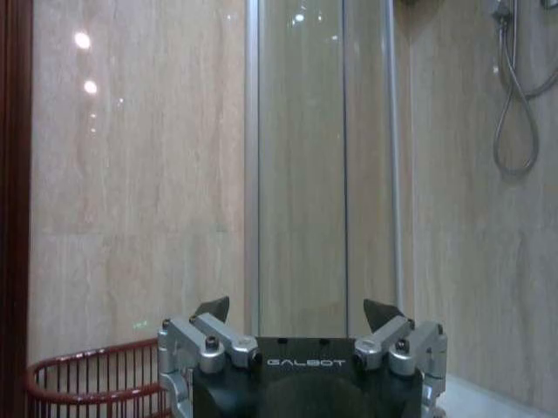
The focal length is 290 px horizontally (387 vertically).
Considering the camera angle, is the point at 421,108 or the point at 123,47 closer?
the point at 123,47

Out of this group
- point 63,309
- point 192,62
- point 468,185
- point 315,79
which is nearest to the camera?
point 63,309

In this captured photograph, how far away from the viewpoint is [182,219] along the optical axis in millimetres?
734

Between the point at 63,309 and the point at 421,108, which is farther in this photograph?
the point at 421,108

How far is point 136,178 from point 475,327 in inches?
46.97

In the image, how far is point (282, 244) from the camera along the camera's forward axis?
2.876 feet

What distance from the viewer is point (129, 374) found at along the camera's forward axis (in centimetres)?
66.1

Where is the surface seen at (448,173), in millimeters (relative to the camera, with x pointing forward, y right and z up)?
(1164, 677, 116)

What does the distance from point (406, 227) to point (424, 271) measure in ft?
0.548

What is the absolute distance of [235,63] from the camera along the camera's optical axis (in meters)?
0.817

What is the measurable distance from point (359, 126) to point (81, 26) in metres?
0.859

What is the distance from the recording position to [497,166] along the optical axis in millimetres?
1025

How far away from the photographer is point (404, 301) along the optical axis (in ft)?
3.844

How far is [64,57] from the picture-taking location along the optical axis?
61.6cm

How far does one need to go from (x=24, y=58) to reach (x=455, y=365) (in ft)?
4.797

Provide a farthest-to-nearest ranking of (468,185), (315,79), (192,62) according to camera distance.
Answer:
(468,185), (315,79), (192,62)

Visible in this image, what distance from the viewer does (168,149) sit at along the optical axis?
0.720 metres

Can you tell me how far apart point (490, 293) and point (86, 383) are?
124.1 centimetres

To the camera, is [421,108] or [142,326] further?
[421,108]

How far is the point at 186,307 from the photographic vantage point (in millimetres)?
732

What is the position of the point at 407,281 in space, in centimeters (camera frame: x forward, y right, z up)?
(119.3, 52.1, -22.0)

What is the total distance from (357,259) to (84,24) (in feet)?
3.086

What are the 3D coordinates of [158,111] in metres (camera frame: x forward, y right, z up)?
(0.710, -0.310, 0.188)
